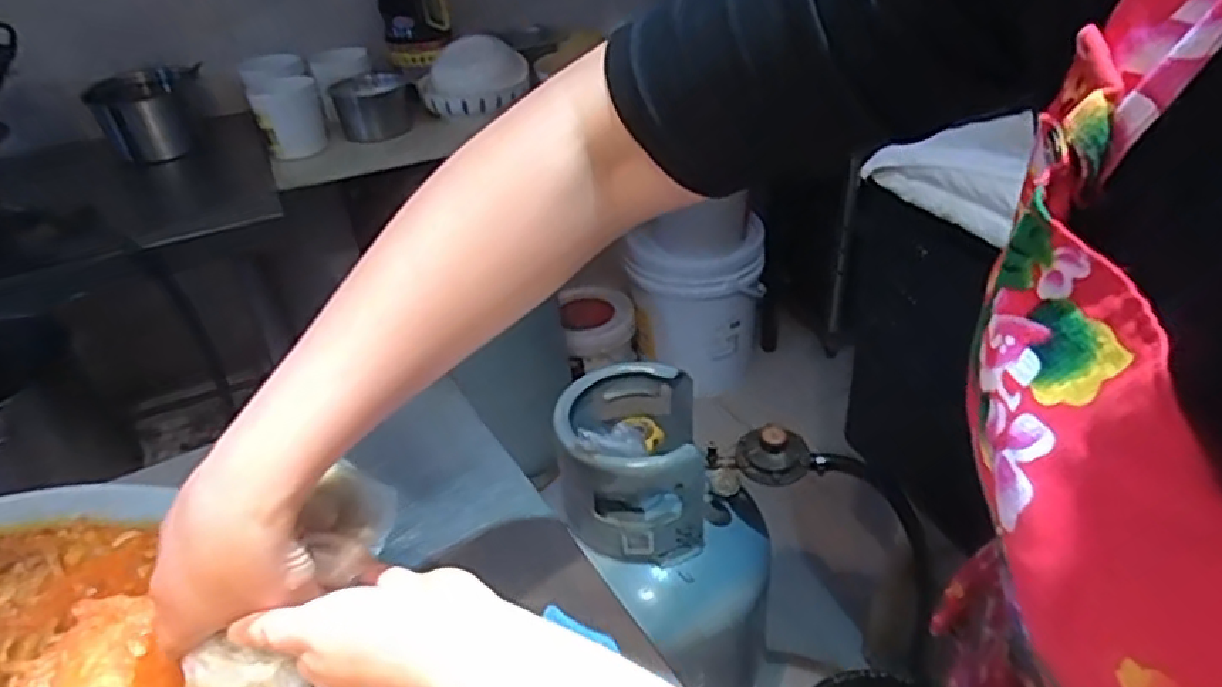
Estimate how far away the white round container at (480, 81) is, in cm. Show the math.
Opposite edges: (419, 81), (529, 81)
True size ~ 22.5 cm
Size in pixels = 529 - 419 = 110 px
Focal length ~ 810 px
Distance = focal length * true size / size in pixels = 810 * 22.5 / 110 = 165.7 cm
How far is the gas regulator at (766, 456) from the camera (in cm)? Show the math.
Opposite edges: (706, 465), (810, 448)
True size ~ 12.2 cm
Size in pixels = sqrt((810 - 706)**2 + (465 - 448)**2) = 105 px
Distance = focal length * true size / size in pixels = 810 * 12.2 / 105 = 94.1 cm
